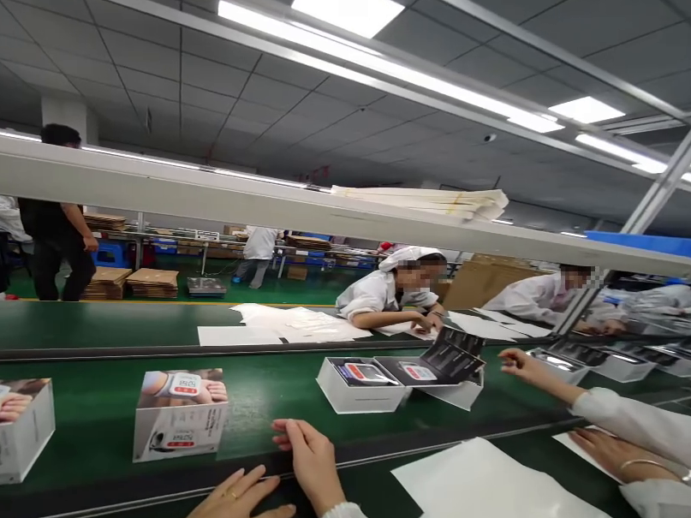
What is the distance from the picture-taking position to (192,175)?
0.223 metres

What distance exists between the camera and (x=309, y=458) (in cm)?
33.7

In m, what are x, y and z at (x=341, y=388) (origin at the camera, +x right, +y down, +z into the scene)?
(-0.007, 0.343, 0.538)

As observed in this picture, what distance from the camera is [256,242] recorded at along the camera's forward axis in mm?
3356

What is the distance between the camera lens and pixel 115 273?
2215 mm

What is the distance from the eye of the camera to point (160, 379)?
0.330 m

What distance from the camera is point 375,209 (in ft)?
1.070

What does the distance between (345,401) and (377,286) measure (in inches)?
29.75

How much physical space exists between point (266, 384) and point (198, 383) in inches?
10.25

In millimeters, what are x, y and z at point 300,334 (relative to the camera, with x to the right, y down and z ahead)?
(-141, 322, 840)

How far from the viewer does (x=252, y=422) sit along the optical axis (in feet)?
1.440

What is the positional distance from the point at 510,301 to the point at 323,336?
1.516m

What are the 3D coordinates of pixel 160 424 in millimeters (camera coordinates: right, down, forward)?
(-241, 295, 288)

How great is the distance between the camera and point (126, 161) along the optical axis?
7.52 inches

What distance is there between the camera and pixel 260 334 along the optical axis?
0.765 metres
